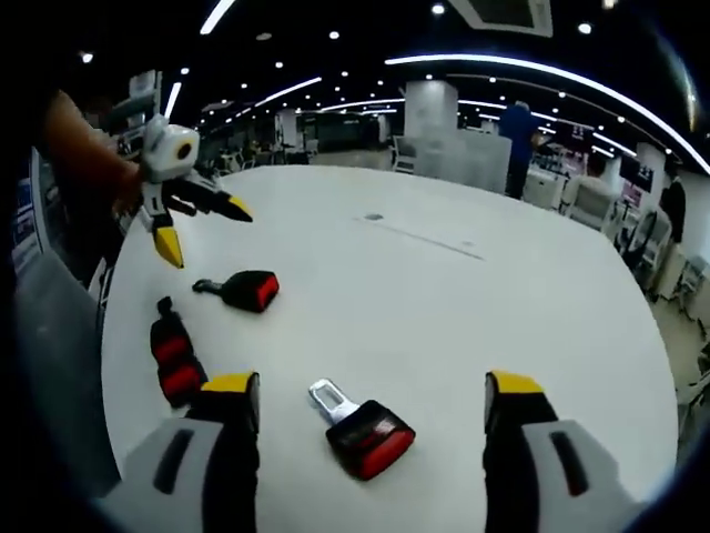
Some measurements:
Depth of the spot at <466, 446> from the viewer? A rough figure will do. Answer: Roughly 5 in
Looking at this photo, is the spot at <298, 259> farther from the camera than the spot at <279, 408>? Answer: Yes
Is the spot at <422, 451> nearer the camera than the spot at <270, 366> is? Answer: Yes
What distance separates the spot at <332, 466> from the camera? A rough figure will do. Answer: Roughly 5 in
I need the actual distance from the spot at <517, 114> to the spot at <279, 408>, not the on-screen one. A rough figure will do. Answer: Roughly 110 in
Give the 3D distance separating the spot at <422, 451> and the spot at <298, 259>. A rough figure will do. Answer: Roughly 12 in
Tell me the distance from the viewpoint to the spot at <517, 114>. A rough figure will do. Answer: Roughly 63 in
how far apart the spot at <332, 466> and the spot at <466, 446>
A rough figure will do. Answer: Roughly 4 in
